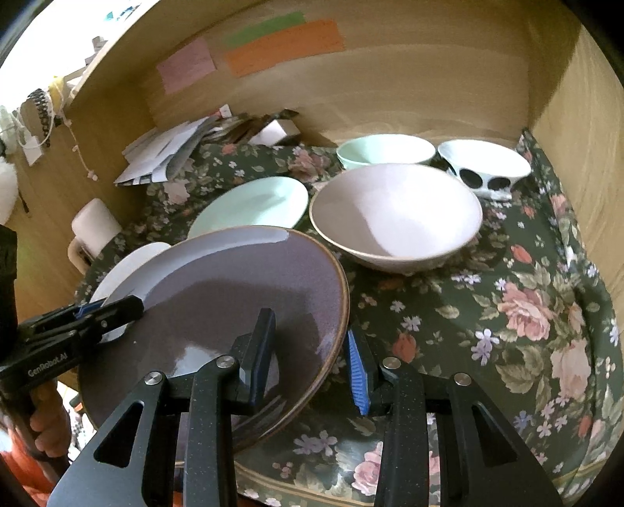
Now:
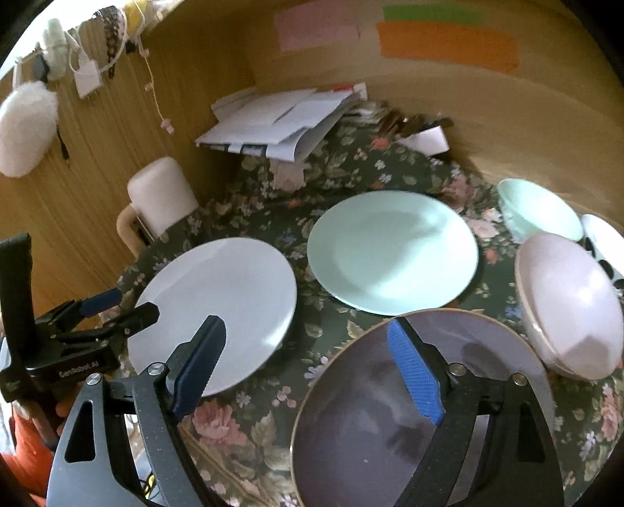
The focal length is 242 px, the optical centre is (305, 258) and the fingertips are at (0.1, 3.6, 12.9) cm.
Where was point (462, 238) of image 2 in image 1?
[300, 197]
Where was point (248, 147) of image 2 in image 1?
[142, 178]
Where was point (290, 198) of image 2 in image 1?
[184, 208]
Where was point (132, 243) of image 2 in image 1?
[80, 265]
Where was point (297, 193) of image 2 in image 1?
[187, 204]
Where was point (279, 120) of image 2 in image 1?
[160, 153]
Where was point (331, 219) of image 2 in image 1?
[206, 215]
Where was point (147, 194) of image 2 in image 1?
[84, 228]
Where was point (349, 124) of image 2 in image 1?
[206, 142]
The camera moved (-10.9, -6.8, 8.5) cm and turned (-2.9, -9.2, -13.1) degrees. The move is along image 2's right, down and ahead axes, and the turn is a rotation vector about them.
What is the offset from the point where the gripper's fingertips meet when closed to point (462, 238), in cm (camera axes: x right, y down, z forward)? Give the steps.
Same point in image 1: (300, 197)
Lens distortion: too large to triangulate
Depth by eye ≈ 22.5 cm
Right of the camera ≈ 17.3 cm
Down from the camera ≈ -2.3 cm
Offset = (right, down, depth) − fingertips = (17.3, -2.3, 22.5) − (0.1, 3.6, 12.9) = (17.2, -5.9, 9.6) cm
Would closing now pinch that exact spot? no
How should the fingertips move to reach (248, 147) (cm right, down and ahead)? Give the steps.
Same point in image 1: (142, 178)
Lens distortion: too large to triangulate
Depth by eye ≈ 25.8 cm
Right of the camera ≈ -6.7 cm
Down from the camera ≈ -13.1 cm
Offset = (right, down, depth) − fingertips = (-6.7, -13.1, 25.8) − (0.1, 3.6, 12.9) = (-6.8, -16.7, 12.9) cm
Would closing now pinch that exact spot? no
